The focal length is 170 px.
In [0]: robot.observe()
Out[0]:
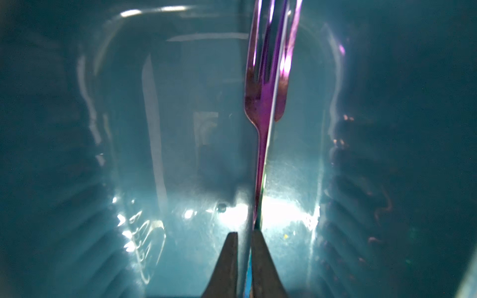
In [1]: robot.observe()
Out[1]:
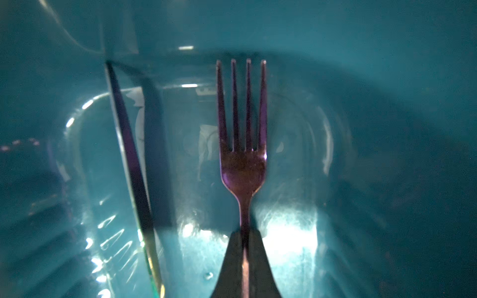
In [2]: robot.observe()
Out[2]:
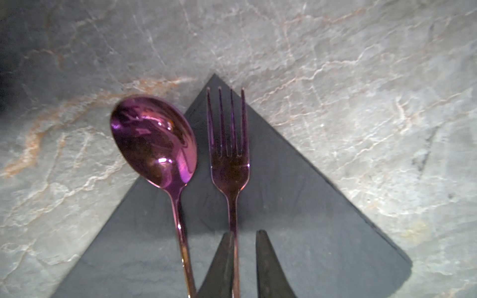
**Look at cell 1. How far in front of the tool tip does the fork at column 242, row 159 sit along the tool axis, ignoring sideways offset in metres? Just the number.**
0.009

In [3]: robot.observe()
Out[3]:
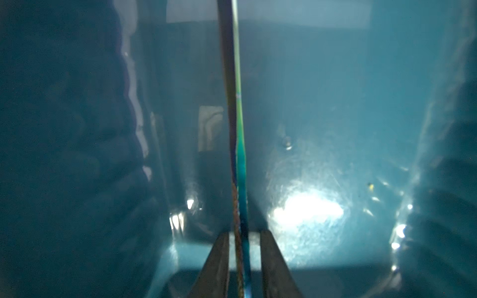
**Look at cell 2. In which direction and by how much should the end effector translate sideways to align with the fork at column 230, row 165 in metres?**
left: 0.006

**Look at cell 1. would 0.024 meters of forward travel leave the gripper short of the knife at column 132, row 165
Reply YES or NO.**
NO

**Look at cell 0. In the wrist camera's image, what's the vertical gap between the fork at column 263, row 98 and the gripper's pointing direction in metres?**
up: 0.068

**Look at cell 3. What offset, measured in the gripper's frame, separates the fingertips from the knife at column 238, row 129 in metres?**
left: 0.000, up: 0.059, forward: 0.012

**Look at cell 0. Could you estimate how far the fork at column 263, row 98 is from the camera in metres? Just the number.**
0.092

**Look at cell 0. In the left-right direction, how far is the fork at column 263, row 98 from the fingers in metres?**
right: 0.013

